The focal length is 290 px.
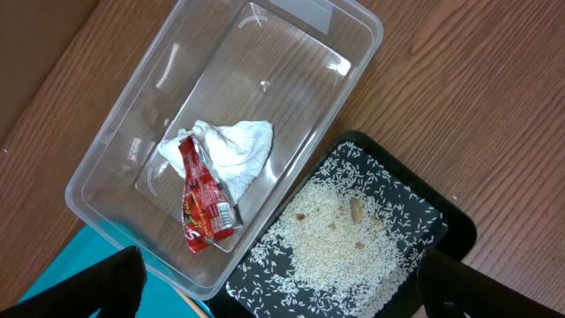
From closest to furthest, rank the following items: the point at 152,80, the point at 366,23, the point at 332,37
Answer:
the point at 366,23
the point at 152,80
the point at 332,37

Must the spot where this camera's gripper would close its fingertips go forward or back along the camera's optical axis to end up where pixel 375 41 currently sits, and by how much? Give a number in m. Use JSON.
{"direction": "forward", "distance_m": 0.160}

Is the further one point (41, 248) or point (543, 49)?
point (41, 248)

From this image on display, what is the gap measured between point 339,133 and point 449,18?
0.19 meters

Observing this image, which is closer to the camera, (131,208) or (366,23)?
(366,23)

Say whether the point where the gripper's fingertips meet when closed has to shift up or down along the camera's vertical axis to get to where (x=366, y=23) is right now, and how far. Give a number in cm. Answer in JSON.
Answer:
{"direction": "up", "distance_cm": 15.8}

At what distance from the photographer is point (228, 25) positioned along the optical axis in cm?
36.6

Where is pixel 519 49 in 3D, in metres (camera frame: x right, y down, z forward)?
(0.284, -0.128, 0.336)

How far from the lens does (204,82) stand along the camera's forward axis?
37.5 centimetres

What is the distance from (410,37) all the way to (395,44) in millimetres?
20

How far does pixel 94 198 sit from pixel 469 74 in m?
0.46

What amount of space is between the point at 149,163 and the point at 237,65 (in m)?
0.17

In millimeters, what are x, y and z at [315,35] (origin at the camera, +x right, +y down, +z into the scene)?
(44, -151, 354)

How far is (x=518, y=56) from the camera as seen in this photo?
13.25 inches

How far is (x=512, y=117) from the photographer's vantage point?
0.34 meters

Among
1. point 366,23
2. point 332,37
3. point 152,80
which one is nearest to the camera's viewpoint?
point 366,23

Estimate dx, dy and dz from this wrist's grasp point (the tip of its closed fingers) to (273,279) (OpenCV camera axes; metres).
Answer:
(-0.008, 0.119, 0.267)

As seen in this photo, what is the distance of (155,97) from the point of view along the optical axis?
1.056 feet

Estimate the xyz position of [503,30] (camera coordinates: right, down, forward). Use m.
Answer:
(0.267, -0.152, 0.338)

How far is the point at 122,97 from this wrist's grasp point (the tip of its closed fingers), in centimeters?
25.6

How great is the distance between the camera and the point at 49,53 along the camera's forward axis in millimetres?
378

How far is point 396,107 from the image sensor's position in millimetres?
351

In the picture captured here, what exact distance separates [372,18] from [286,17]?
0.14 metres

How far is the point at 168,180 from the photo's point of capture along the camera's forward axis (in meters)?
0.38

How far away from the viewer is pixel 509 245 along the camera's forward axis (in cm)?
33.7

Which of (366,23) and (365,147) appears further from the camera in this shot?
(365,147)

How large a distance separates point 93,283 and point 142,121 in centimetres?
28.9
